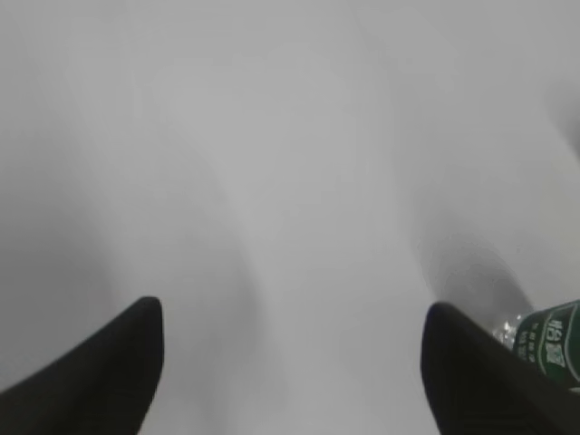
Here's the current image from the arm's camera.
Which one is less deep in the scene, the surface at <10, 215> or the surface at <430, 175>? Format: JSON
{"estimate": "surface at <10, 215>"}

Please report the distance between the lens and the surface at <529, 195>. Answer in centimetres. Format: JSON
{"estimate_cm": 32.9}

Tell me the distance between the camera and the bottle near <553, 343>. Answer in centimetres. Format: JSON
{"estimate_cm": 22.4}

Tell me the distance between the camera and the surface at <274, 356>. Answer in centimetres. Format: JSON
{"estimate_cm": 23.6}

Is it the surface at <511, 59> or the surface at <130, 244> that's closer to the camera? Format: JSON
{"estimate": "surface at <130, 244>"}

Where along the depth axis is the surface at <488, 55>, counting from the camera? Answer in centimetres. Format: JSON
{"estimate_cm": 39.9}

